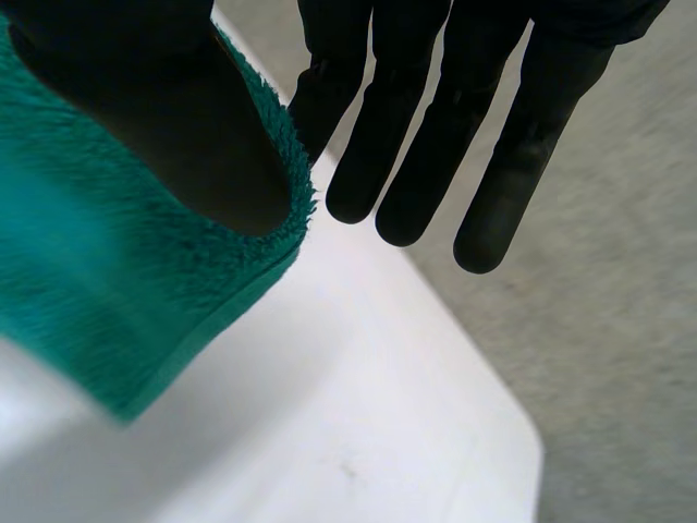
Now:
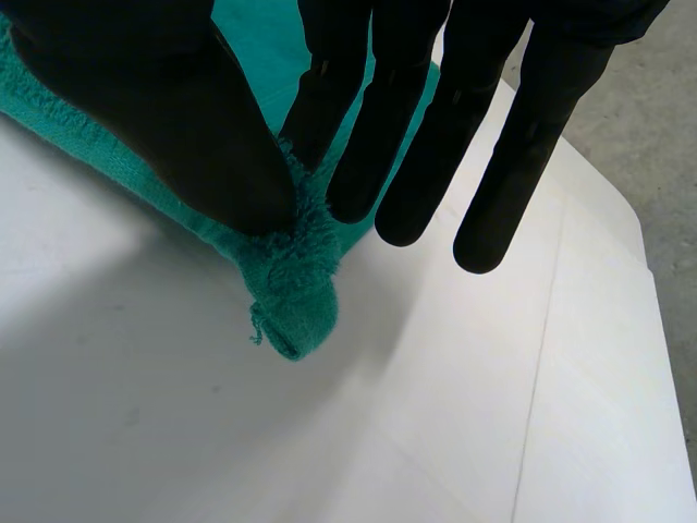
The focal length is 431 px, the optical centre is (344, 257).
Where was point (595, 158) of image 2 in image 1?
[514, 390]
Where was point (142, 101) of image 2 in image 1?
on the gripper
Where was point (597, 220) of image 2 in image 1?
[497, 464]
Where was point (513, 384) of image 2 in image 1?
out of view
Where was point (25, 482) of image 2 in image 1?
out of view
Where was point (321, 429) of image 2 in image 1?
out of view
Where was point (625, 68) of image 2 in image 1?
[539, 332]
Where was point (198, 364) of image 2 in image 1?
out of view
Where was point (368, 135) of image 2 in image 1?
moved
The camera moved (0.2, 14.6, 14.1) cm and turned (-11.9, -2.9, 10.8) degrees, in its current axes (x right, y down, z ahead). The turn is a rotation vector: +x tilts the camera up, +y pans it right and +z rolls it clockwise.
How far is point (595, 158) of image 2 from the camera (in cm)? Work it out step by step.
Same point in image 1: (514, 390)
Lens distortion: small
With the camera's turn undone = (514, 390) rotated by (11.9, 2.9, -10.8) degrees = (547, 264)
Disparity in y = 264 - 158 = 106 px
Pixels from centre = 264 - 257 = 7 px
Depth = (focal length * move down - pixels from centre * move ahead) / disparity = (431 * 14.6 - 7 * 14.1) / 106 = (6292.6 - 98.7) / 106 = 6193.9 / 106 = 58.4 cm
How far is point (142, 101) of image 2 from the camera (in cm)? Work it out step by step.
Same point in image 1: it moves with the camera, so can't triangulate
Depth ~ 5.6 cm
